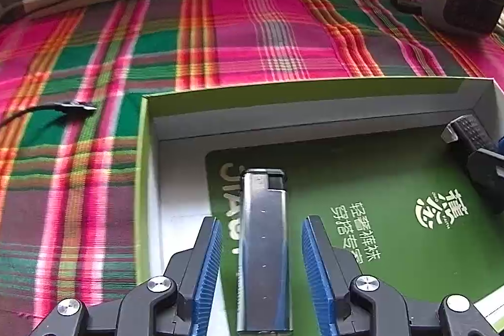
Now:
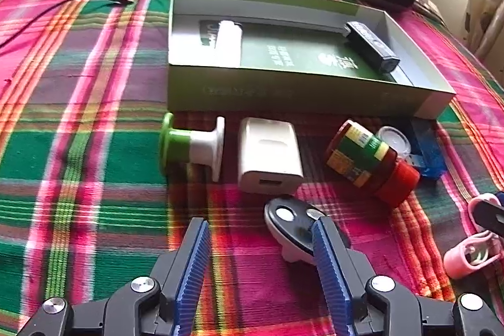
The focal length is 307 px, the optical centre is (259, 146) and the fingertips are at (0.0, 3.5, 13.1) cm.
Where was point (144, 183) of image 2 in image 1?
out of view
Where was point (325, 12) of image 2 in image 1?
[414, 99]
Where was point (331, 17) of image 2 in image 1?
[422, 102]
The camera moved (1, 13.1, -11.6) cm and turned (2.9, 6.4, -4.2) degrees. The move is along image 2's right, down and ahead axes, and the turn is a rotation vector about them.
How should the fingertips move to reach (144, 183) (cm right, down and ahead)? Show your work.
In image 1: out of view, so can't triangulate
Depth ≈ 15.7 cm
Right of the camera ≈ -6.2 cm
Down from the camera ≈ 2.0 cm
Offset = (right, down, depth) - fingertips = (-6.2, 2.0, 15.7) - (0.0, 3.5, 13.1) = (-6.2, -1.5, 2.6) cm
Between the fingers? no
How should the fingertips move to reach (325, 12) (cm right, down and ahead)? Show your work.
In image 1: (414, 99)
Lens distortion: too large to triangulate
Depth ≈ 30.8 cm
Right of the camera ≈ 7.2 cm
Down from the camera ≈ -14.7 cm
Offset = (right, down, depth) - fingertips = (7.2, -14.7, 30.8) - (0.0, 3.5, 13.1) = (7.2, -18.2, 17.7) cm
Between the fingers? no
